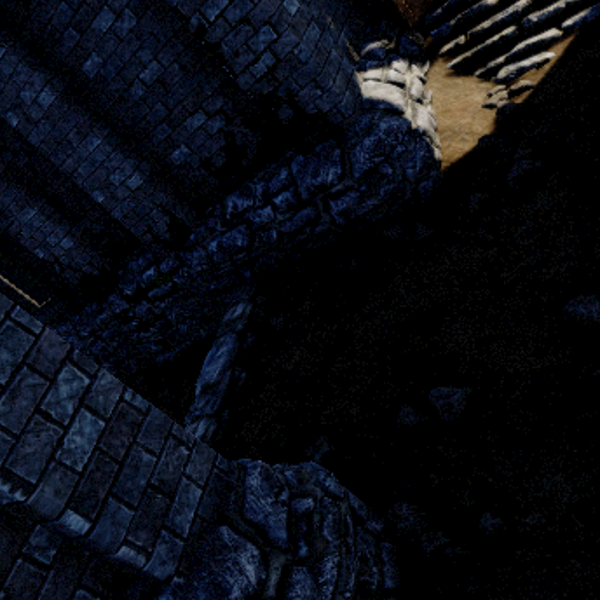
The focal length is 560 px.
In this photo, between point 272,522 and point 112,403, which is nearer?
point 112,403

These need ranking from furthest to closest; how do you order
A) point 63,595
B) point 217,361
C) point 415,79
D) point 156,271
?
point 156,271 > point 415,79 > point 217,361 > point 63,595

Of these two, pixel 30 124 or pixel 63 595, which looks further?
pixel 30 124

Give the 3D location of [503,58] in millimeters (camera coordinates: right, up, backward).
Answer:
(2387, 2873, -7502)

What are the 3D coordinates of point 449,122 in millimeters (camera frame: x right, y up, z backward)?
(1716, 2066, -7217)

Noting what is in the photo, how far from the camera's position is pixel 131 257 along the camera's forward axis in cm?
921

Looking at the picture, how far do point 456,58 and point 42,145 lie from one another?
5.68 metres

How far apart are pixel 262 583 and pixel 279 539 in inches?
11.1

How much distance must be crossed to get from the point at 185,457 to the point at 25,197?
22.7 feet

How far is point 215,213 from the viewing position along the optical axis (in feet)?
26.3

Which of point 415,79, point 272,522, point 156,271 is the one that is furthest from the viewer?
point 156,271

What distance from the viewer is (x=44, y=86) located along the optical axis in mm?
6997

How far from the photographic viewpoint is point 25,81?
6978 millimetres

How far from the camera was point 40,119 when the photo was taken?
7332mm

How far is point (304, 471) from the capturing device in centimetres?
368

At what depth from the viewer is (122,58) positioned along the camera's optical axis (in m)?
6.85

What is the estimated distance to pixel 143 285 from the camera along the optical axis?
355 inches

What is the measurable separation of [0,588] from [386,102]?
20.2 feet

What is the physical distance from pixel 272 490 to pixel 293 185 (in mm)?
4513

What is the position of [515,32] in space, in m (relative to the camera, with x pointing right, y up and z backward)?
(2.53, 3.18, -7.54)

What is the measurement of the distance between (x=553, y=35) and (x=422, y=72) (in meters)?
1.47

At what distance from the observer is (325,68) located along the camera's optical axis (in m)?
6.37
